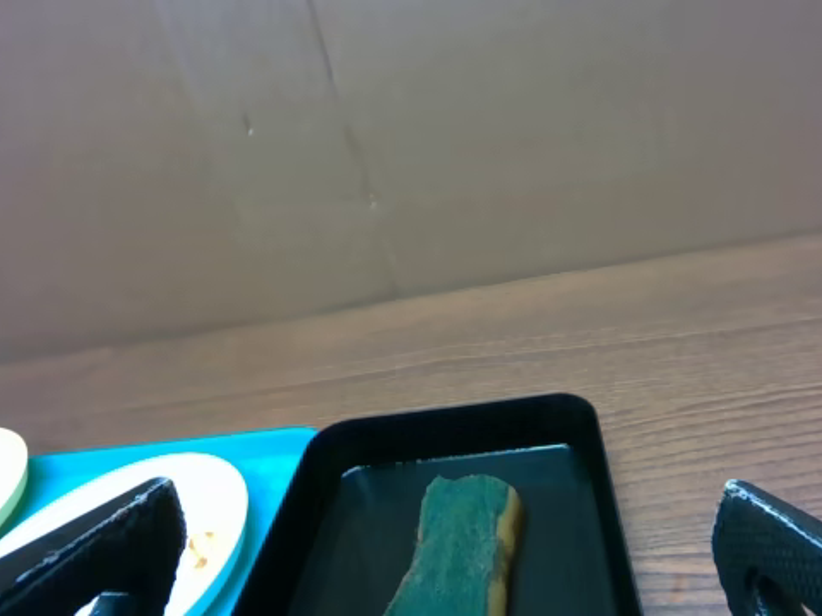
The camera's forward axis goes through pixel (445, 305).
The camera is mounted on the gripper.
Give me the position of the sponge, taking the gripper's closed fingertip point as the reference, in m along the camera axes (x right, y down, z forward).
(0.014, 0.074, 0.205)
